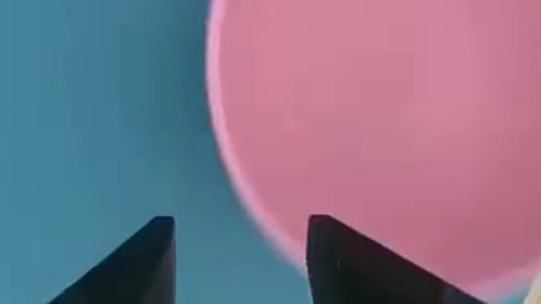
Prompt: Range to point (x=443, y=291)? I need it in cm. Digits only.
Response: 7.7

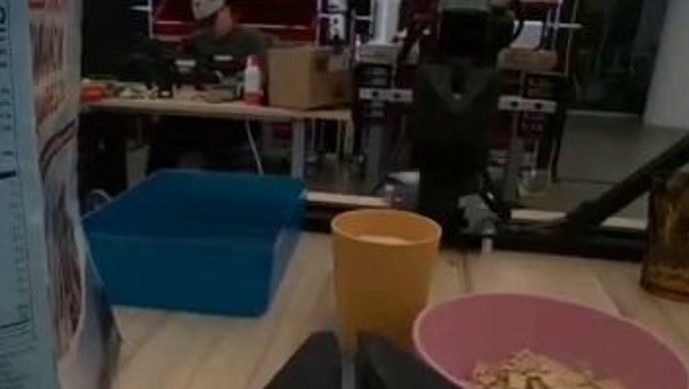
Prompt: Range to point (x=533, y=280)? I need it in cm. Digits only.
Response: 67.1

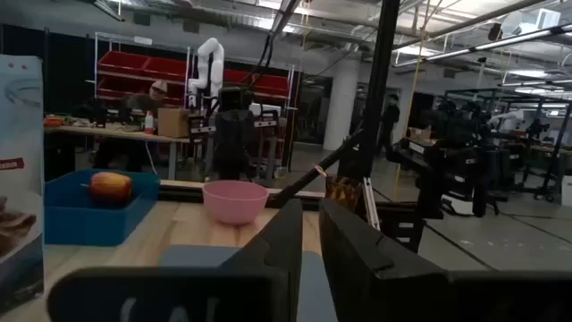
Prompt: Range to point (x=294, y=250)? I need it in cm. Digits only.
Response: 6.8

